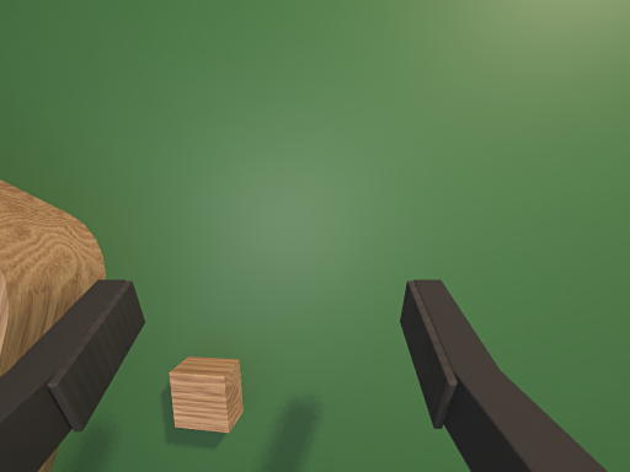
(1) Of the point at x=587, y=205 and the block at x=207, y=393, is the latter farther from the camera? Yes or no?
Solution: Yes
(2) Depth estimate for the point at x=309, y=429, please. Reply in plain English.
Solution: The z-distance from the camera to the point at x=309, y=429 is 16.5 centimeters.
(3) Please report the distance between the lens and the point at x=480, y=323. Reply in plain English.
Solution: Looking through the camera, the point at x=480, y=323 is about 14.2 centimeters away.
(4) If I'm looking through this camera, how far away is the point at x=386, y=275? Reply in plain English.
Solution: The camera is separated from the point at x=386, y=275 by 14.8 centimeters.
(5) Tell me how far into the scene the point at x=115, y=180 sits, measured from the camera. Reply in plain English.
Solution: Looking through the camera, the point at x=115, y=180 is about 17.0 centimeters away.
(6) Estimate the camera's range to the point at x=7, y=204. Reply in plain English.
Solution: Seen from the camera, the point at x=7, y=204 lies at a depth of 16.1 centimeters.
